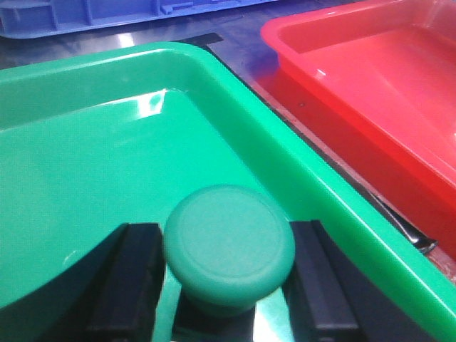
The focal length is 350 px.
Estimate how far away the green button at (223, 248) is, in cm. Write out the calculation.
Actual span ≈ 3.7 cm
Opposite edges: (176, 277), (284, 213)
Apparent span = √((284 - 176)² + (277 - 213)²) = 126 px
Distance from the camera = focal length × actual span / apparent span = 350 × 3.7 / 126 = 10.3 cm
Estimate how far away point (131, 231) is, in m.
0.110
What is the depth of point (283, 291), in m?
0.106
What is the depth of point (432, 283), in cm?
15.0
